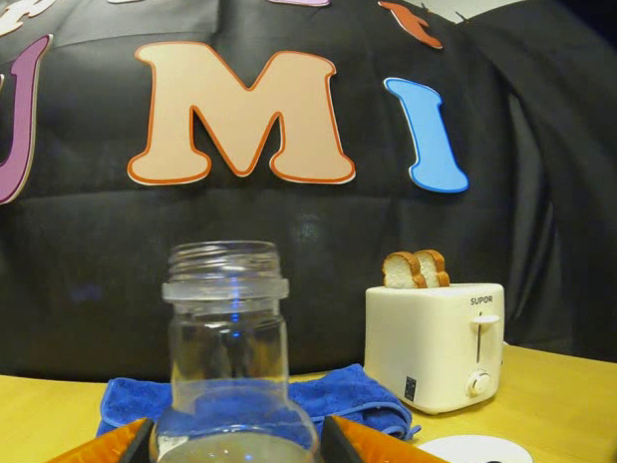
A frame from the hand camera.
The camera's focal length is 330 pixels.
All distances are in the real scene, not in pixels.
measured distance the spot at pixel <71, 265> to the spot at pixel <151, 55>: 463 mm
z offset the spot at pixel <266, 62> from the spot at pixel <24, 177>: 206 mm
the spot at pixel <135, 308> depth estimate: 430 mm
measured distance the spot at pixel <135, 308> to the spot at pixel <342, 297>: 345 mm
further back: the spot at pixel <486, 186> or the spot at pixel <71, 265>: The spot at pixel <486, 186>
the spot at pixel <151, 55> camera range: 466 mm
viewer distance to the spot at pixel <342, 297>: 534 mm
